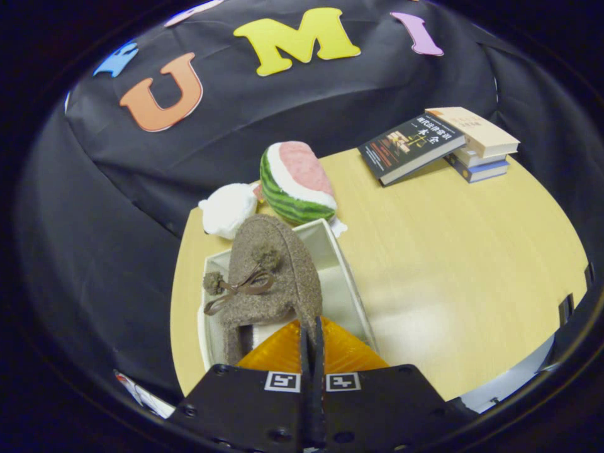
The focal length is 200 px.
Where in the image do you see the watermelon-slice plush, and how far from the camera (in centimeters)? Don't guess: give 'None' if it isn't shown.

(295, 182), 38.4 cm

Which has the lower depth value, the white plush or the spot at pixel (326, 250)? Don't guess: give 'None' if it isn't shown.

the spot at pixel (326, 250)

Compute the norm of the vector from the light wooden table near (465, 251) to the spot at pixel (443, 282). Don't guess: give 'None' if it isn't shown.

about 9.1 cm

